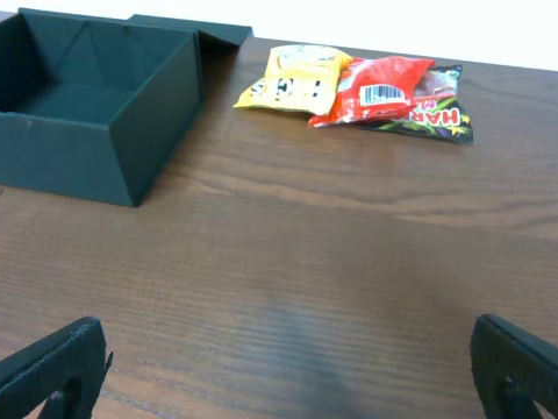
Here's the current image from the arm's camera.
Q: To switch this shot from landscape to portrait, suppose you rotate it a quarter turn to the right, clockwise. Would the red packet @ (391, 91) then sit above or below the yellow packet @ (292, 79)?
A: below
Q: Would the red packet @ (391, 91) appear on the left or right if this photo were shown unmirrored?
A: right
